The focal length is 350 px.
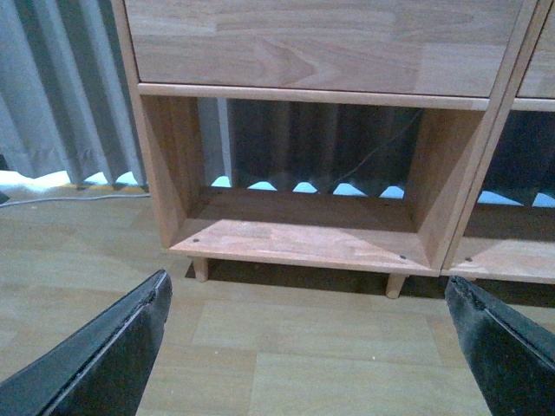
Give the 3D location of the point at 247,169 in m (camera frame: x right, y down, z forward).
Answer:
(-0.088, -0.129, 1.029)

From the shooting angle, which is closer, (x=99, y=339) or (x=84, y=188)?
(x=99, y=339)

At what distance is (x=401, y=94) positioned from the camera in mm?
521

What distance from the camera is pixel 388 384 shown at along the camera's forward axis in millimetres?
639

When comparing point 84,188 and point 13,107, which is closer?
point 13,107

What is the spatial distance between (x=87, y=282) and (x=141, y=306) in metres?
0.926

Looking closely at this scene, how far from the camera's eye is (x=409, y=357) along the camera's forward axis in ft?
2.269

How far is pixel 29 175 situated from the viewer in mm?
1143

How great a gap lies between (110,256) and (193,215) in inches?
11.87

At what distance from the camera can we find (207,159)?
39.85 inches

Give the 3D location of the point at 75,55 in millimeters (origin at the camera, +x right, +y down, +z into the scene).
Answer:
(-547, -428, 928)

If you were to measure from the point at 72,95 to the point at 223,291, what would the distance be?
2.436 feet

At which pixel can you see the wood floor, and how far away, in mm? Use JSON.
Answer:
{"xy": [286, 346], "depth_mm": 709}

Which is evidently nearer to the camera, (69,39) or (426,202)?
(426,202)

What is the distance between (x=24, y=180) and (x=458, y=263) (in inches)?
55.87

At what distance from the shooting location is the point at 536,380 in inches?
2.80

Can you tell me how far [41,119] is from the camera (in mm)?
1088

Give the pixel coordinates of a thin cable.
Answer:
(373, 152)

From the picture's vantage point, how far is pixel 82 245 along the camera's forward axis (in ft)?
3.278
